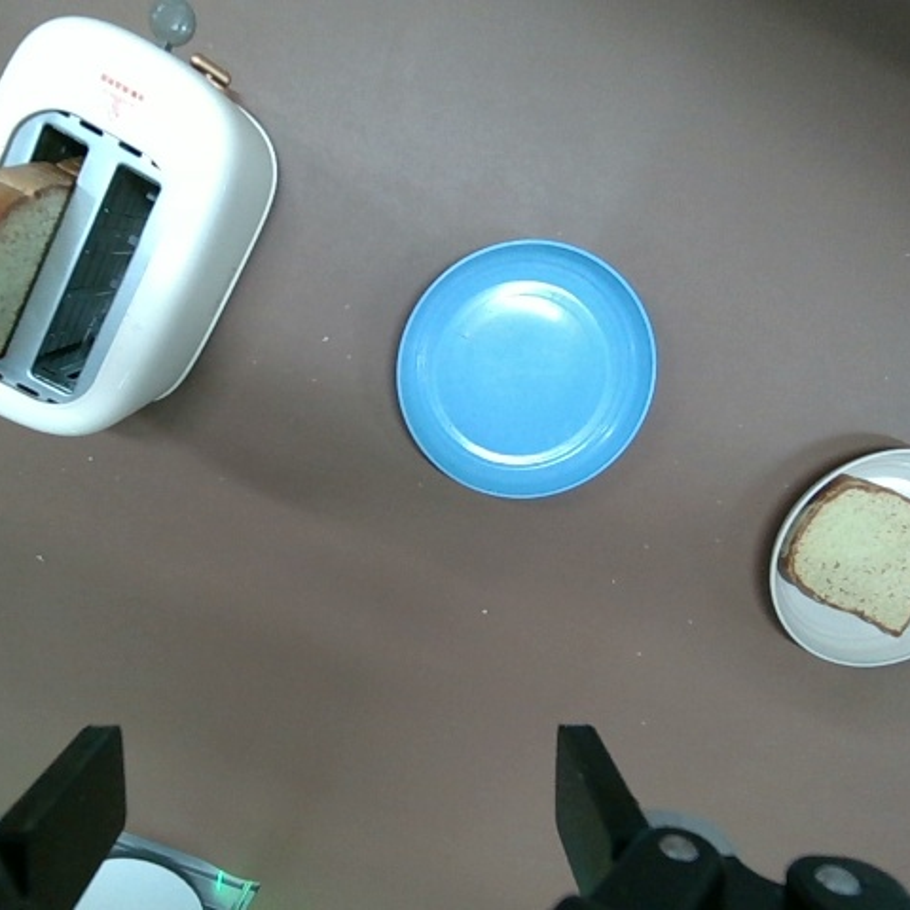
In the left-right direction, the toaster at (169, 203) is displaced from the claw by 10.7 cm left.
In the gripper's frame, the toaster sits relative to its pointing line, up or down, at 18.0 cm up.
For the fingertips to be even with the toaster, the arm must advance 24.2 cm.
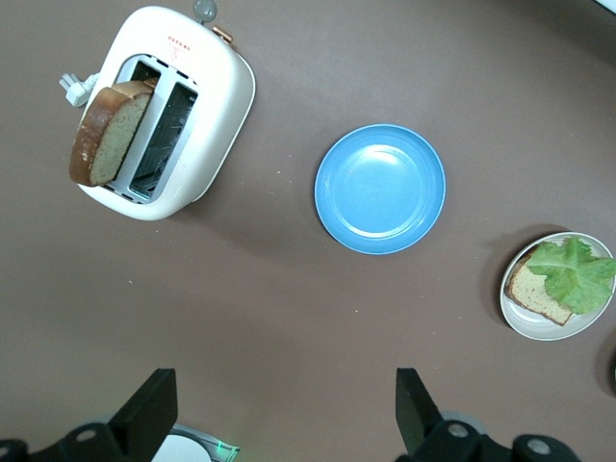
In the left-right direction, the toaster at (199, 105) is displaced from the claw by 10.7 cm left.
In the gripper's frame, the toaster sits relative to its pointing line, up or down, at 17.8 cm up.
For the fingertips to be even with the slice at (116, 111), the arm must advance 17.6 cm.
